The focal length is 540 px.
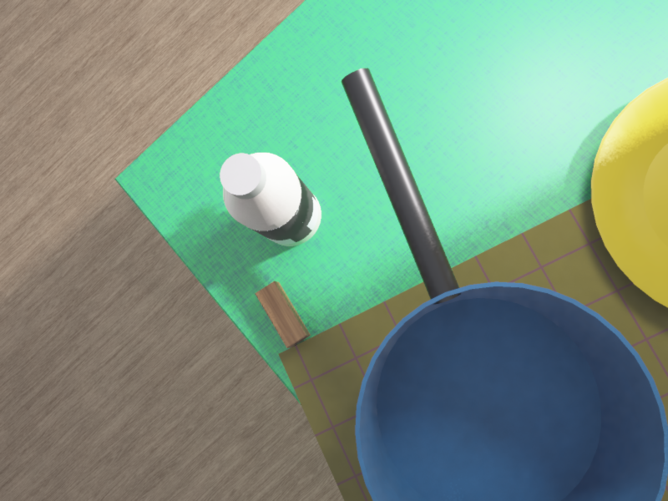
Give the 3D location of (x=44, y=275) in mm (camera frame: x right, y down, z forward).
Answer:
(-748, 66, 1390)

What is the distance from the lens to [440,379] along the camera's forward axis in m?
0.473

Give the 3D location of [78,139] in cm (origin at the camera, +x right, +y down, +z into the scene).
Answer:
(-68.0, -29.6, 142.8)

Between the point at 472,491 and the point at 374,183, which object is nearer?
the point at 472,491

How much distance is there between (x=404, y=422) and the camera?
1.550 ft

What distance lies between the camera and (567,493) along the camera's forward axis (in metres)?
0.445

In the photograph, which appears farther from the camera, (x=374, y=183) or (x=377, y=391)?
(x=374, y=183)

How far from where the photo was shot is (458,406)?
467 millimetres

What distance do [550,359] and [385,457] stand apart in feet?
0.537

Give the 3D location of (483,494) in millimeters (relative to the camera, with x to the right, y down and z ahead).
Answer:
(126, 207, 455)

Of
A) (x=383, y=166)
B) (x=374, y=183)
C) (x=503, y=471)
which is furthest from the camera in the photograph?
(x=374, y=183)

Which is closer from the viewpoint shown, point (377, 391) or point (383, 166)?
point (383, 166)

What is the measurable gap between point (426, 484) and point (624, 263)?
251 mm

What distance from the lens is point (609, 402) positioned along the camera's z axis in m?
0.430

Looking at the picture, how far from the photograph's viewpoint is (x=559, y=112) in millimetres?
492

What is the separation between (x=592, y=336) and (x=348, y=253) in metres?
0.216

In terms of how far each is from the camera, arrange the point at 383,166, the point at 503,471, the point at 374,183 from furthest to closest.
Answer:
the point at 374,183, the point at 503,471, the point at 383,166

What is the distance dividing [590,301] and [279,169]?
0.290 metres

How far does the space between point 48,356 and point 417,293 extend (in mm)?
1201

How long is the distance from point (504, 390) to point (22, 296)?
1.331 meters

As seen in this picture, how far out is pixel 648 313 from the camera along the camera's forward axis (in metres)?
0.457

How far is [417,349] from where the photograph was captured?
1.571ft

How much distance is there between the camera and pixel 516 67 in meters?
0.504
